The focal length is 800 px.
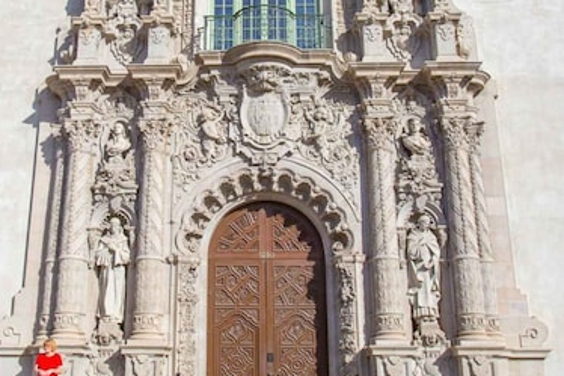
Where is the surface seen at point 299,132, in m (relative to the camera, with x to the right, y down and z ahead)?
(0.34, -1.14, 16.15)

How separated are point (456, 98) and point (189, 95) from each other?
5.39m

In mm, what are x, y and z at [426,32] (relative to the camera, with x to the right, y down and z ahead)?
(2996, -3256, 16694)

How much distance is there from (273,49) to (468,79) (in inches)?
154

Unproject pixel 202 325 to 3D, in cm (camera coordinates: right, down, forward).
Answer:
(-152, 258, 1554)

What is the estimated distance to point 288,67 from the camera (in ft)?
52.9

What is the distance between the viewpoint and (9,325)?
1512 cm

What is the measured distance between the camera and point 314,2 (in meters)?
17.7

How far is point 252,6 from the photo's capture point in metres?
16.4

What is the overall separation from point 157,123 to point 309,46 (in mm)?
3852

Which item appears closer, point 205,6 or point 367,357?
point 367,357

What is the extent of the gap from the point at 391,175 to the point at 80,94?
21.1 feet

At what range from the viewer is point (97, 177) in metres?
15.9

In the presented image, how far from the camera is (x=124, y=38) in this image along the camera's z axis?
16.8 m

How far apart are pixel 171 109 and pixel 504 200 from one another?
6811 mm

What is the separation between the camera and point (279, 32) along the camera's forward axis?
17342mm

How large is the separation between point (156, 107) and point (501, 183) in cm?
700

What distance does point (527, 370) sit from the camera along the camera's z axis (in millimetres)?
15038

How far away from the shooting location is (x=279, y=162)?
15952mm
